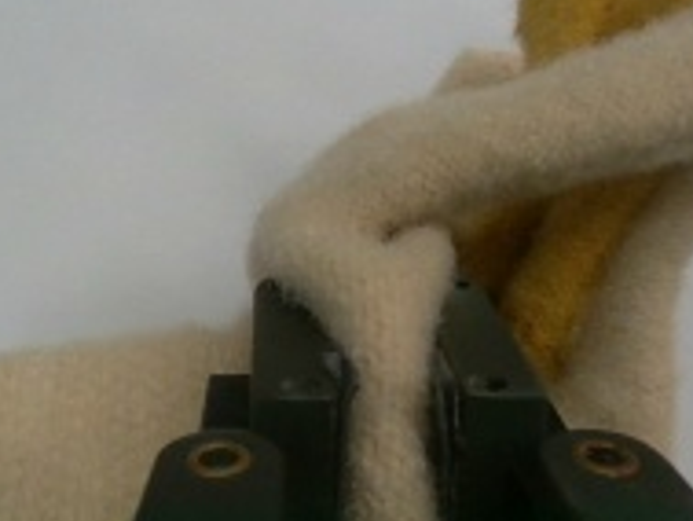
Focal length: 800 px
Q: i need the depth for the surface at (584, 130)
Answer in a sentence.
A: The camera is 92 mm from the surface at (584, 130).
Q: Say the depth of the surface at (335, 218). Tell me briefly.
A: Roughly 105 mm from the viewpoint.
Q: Need the closer of the surface at (291, 119) and the surface at (493, 383) to the camera. Answer in a sentence.
A: The surface at (493, 383) is the nearer one.
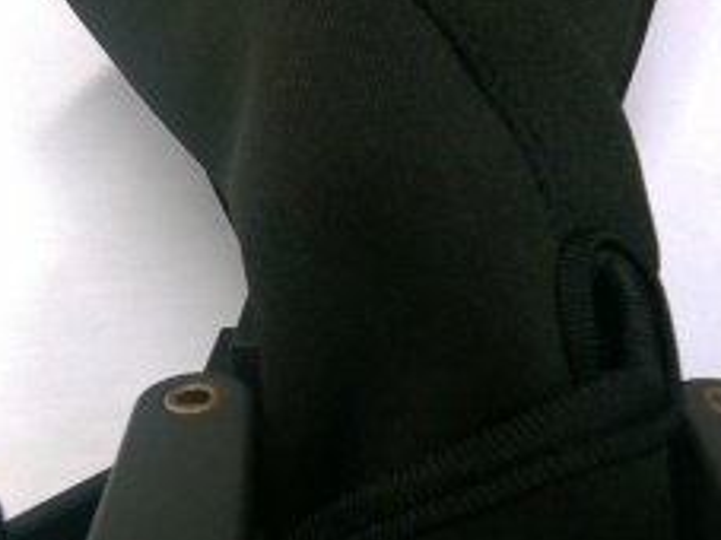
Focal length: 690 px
Q: i need the depth for the surface at (379, 376)
Answer in a sentence.
A: The camera is 71 mm from the surface at (379, 376).
Q: Say the depth of the surface at (160, 160). Tell me briefly.
A: Roughly 142 mm from the viewpoint.
Q: Need the closer of the surface at (166, 160) and the surface at (306, 61) to the camera. Answer in a sentence.
A: The surface at (306, 61) is the nearer one.
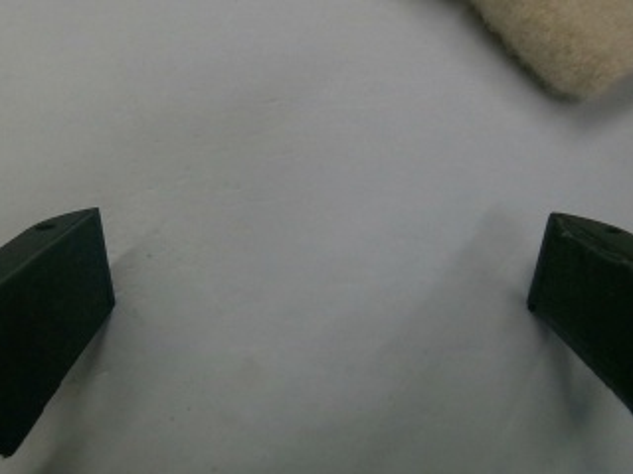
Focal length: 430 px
Q: i need the depth for the surface at (374, 42)
Answer in a sentence.
A: The camera is 134 mm from the surface at (374, 42).
Q: Say the depth of the surface at (491, 145). Tell me briefly.
A: Roughly 121 mm from the viewpoint.
Q: Need the closer of the surface at (477, 285) and the surface at (501, 111) to the camera. Answer in a sentence.
A: The surface at (477, 285) is the nearer one.
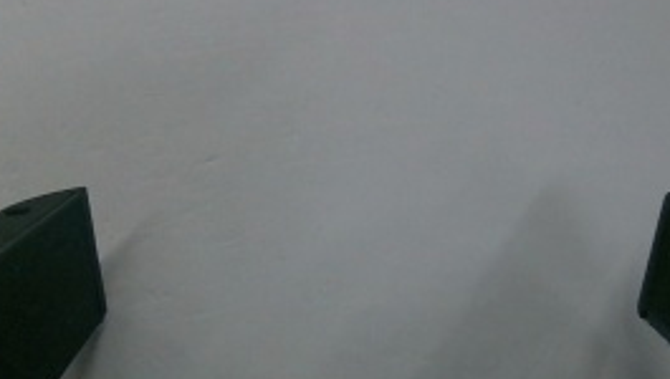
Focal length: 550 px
Q: i need the depth for the surface at (365, 157)
Answer in a sentence.
A: The camera is 117 mm from the surface at (365, 157).
Q: Say the depth of the surface at (383, 279). Tell me briefly.
A: Roughly 105 mm from the viewpoint.
Q: Need the closer of the surface at (246, 26) and the surface at (249, 221) to the camera. Answer in a sentence.
A: The surface at (249, 221) is the nearer one.
